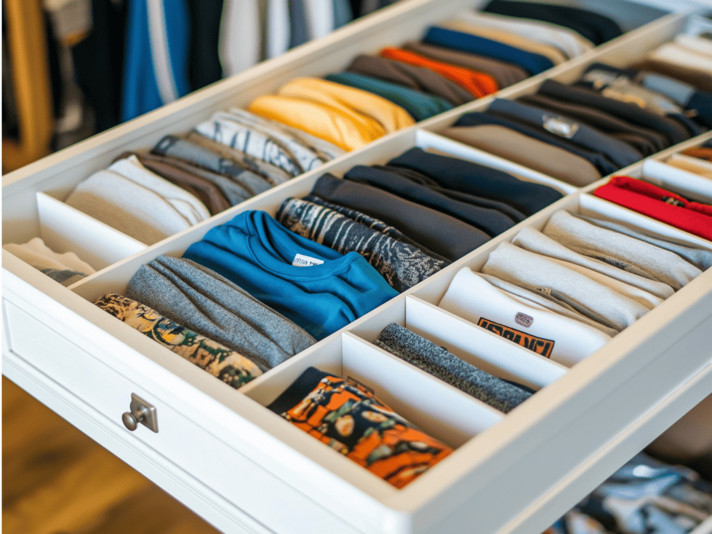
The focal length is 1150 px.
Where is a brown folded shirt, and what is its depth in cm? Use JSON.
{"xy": [527, 151], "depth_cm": 170.7}
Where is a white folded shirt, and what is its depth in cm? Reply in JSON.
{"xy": [521, 319], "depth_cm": 135.0}
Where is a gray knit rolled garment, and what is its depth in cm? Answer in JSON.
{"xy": [216, 309], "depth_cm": 137.3}
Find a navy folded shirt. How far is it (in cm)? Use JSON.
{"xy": [479, 180], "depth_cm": 162.6}
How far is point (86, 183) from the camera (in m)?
1.67
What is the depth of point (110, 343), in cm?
126.8
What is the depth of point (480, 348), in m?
1.31
